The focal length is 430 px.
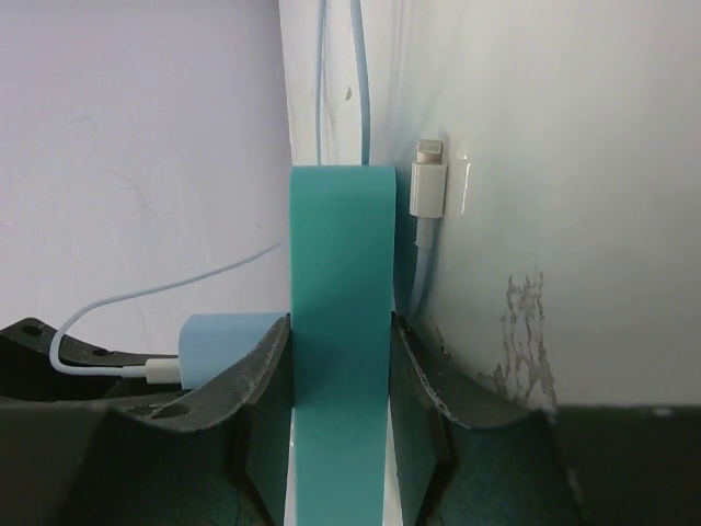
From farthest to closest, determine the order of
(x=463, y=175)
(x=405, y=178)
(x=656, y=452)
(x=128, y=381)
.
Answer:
(x=128, y=381) → (x=405, y=178) → (x=463, y=175) → (x=656, y=452)

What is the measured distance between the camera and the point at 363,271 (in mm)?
126

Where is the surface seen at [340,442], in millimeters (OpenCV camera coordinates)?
(-3, 58, 139)

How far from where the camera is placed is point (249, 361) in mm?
101

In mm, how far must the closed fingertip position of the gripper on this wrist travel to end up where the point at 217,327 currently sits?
48

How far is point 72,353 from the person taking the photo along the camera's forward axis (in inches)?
7.44

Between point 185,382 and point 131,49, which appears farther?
point 131,49

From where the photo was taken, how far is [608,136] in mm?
61

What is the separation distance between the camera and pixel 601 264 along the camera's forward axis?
0.065 metres

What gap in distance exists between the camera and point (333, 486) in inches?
5.64

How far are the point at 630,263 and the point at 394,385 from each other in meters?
0.079

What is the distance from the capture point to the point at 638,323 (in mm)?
60

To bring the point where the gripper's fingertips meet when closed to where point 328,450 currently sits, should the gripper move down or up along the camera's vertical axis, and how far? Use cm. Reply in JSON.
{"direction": "down", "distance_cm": 4.1}

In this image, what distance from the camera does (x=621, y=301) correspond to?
6.2cm

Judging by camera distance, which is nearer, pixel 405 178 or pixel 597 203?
pixel 597 203

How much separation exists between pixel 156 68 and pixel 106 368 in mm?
409

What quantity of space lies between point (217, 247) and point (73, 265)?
16.9 cm

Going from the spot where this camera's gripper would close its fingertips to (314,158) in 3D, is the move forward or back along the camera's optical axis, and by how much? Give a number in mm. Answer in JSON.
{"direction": "forward", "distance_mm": 175}

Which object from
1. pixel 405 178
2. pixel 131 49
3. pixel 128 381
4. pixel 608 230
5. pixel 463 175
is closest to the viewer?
pixel 608 230

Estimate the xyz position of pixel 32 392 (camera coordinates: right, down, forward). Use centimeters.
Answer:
(-13.8, 5.6, 18.5)

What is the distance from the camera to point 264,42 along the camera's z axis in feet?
1.607

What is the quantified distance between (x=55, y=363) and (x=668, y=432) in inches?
8.31

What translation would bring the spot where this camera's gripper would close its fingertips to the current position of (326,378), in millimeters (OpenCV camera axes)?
(-5, 15, -15)

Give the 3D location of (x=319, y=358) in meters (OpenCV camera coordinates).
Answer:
(-0.009, 0.029, 0.133)

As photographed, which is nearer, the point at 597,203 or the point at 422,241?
the point at 597,203

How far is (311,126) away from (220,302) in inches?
12.53

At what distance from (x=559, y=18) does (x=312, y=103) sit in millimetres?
259
